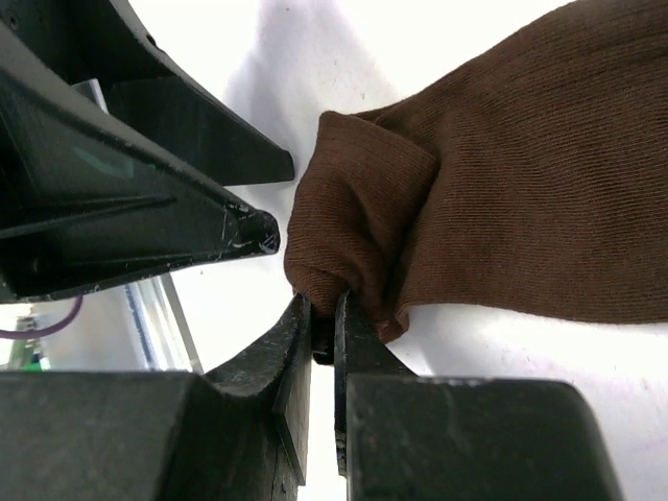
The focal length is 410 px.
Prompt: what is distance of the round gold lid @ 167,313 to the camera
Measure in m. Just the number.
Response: No round gold lid visible

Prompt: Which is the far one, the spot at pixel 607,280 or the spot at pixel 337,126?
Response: spot at pixel 337,126

